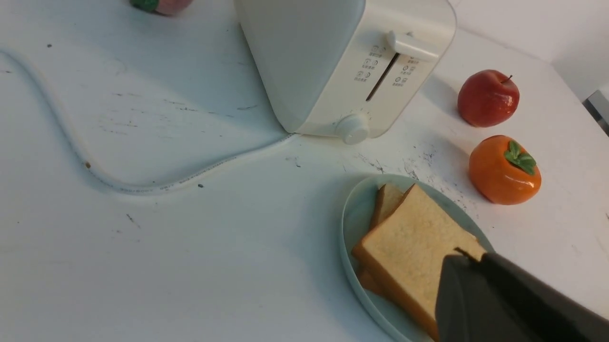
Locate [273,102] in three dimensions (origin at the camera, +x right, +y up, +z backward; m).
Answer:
(-0.033, 0.072, -0.415)

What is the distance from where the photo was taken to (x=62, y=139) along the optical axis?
0.30m

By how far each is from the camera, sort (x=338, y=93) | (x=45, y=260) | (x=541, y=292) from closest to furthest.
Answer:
(x=541, y=292) < (x=45, y=260) < (x=338, y=93)

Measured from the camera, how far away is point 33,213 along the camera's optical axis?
0.26m

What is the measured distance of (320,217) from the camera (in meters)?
0.38

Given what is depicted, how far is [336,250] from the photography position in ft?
1.19

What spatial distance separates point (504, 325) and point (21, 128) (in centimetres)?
31.5

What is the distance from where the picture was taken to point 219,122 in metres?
0.38

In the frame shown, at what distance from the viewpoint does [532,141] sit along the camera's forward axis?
655 millimetres

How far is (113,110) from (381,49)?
21.5 centimetres

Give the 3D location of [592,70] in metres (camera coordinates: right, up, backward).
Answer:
(0.620, 0.232, -0.938)

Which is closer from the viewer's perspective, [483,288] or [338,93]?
[483,288]

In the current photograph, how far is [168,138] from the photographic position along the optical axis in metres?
0.34

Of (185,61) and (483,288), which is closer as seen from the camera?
(483,288)

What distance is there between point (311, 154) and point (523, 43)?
0.67 meters

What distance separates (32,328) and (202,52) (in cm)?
29.1

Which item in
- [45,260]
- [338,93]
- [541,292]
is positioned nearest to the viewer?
[541,292]

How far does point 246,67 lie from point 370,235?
0.22m

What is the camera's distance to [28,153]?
0.28 meters

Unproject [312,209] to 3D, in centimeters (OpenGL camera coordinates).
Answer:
(0.4, -2.9, -37.9)

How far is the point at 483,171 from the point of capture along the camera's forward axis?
0.49m

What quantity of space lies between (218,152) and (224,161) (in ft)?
0.04

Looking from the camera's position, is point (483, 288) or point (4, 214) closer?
point (483, 288)
